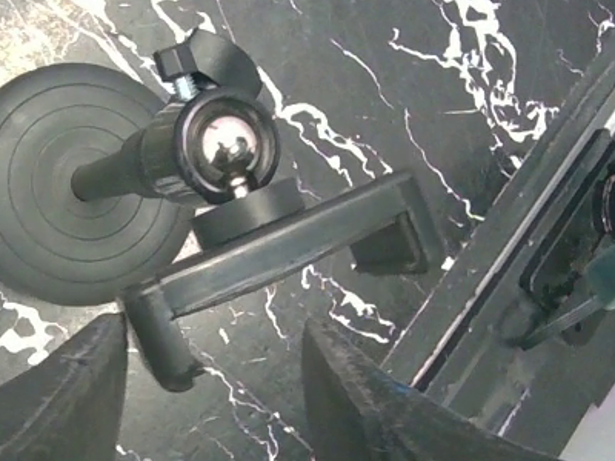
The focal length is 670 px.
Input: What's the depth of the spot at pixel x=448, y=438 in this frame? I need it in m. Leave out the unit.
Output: 0.083
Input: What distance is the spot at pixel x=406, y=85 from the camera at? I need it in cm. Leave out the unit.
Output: 40.5
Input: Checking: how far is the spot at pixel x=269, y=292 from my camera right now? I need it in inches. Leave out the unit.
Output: 14.1
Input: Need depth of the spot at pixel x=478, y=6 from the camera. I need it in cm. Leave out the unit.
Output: 43.3
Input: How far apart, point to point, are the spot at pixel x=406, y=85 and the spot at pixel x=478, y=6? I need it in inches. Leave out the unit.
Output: 3.0
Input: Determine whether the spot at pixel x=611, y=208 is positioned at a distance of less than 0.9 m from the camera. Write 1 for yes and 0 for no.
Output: 1
